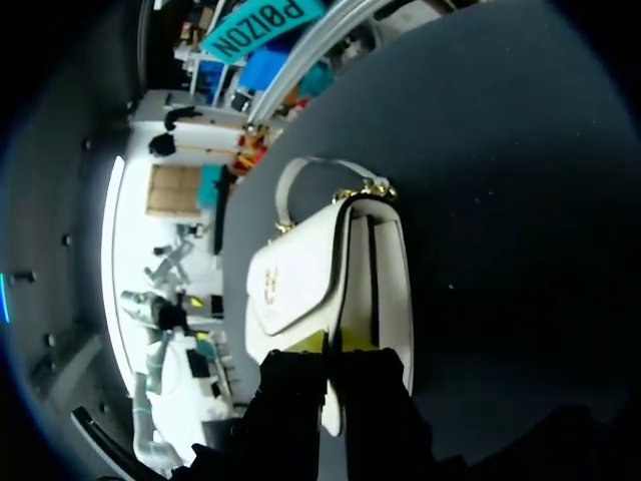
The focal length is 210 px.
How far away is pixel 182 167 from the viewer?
264.0 cm

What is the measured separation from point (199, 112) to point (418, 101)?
3.71m

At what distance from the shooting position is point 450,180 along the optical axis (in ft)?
0.36

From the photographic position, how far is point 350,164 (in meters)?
0.18

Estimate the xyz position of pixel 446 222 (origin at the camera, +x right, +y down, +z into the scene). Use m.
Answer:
(0.068, -0.016, 0.113)

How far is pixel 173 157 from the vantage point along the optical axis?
2.48 metres

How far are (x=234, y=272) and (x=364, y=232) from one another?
1.948 ft

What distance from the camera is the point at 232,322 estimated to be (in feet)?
2.23

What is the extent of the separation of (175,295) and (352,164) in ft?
1.92

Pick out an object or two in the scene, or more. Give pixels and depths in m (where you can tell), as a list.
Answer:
- handbag (331, 291)
- strap (284, 186): 0.298 m

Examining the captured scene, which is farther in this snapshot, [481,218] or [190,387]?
[190,387]

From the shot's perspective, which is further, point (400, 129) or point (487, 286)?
point (400, 129)

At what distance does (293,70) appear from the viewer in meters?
0.49

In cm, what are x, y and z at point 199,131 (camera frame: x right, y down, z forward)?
(-217.1, -194.1, 261.8)

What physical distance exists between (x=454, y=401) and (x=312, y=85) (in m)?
2.10

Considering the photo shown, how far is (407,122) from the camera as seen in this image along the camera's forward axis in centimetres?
13.4

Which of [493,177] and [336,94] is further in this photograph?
[336,94]

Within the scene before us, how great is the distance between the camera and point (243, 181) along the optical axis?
1.932 ft
